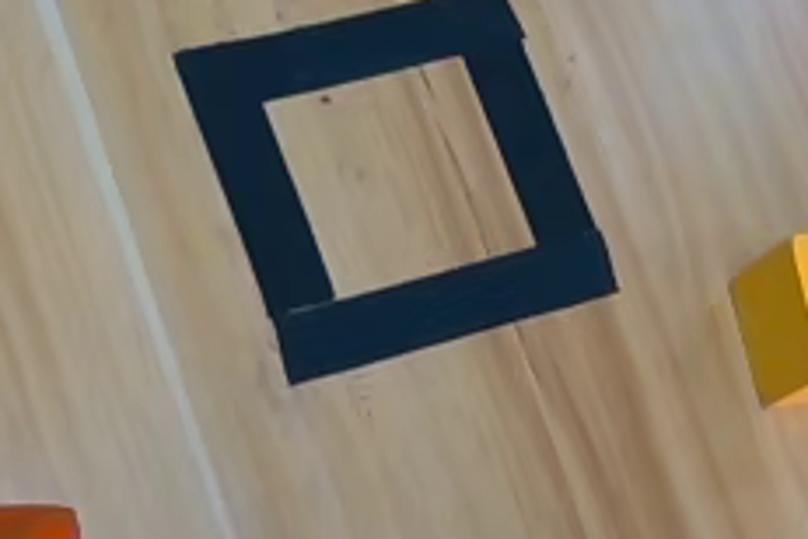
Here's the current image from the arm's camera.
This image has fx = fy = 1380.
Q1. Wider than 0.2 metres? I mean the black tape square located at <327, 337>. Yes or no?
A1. no

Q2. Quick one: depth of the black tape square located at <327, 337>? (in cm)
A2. 38.1

